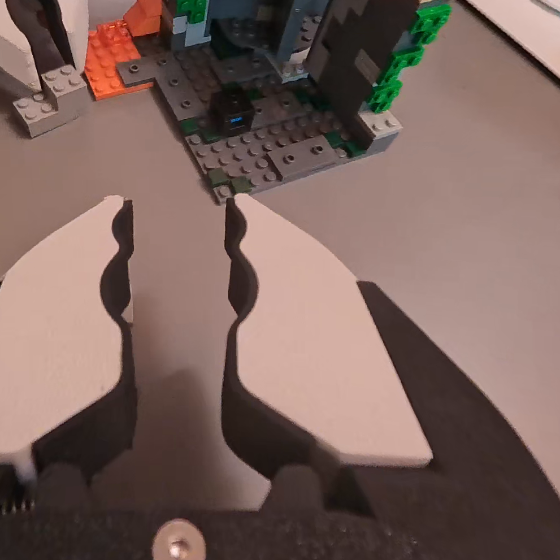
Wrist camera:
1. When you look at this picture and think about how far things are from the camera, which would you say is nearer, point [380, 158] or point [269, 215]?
point [269, 215]
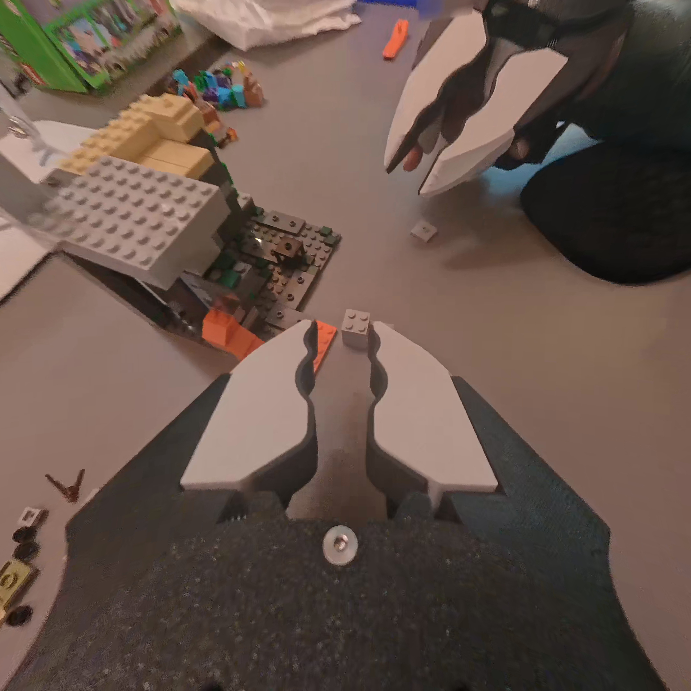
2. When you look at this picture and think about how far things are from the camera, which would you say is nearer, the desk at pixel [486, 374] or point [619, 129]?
the desk at pixel [486, 374]
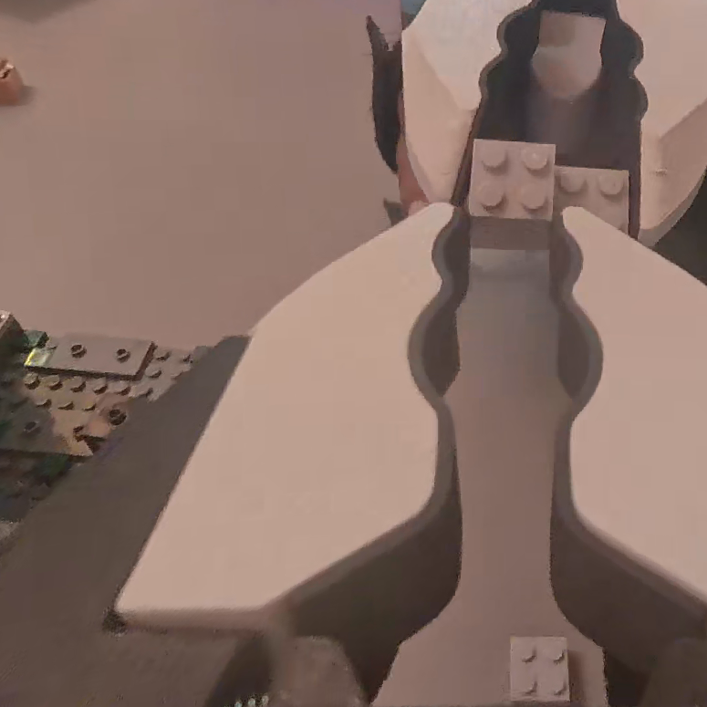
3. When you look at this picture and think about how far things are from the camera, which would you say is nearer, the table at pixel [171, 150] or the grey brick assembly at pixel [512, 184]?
the grey brick assembly
